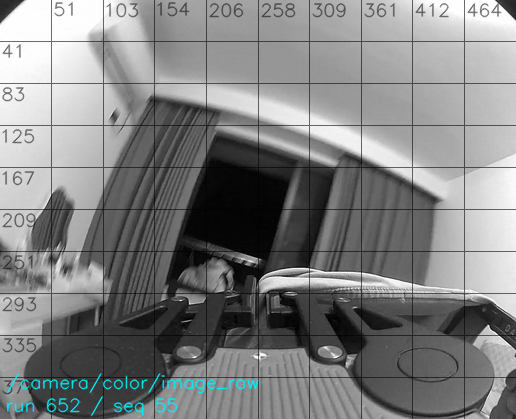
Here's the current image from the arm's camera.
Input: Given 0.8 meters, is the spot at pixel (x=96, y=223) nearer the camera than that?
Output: No
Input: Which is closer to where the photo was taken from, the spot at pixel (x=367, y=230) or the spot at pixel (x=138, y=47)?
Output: The spot at pixel (x=138, y=47)
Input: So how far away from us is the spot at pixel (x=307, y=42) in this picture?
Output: 1.2 meters
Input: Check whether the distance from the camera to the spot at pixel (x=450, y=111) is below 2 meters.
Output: Yes
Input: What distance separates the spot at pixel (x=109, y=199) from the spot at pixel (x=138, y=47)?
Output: 1.2 meters
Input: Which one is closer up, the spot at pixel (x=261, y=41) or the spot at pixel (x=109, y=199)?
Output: The spot at pixel (x=261, y=41)
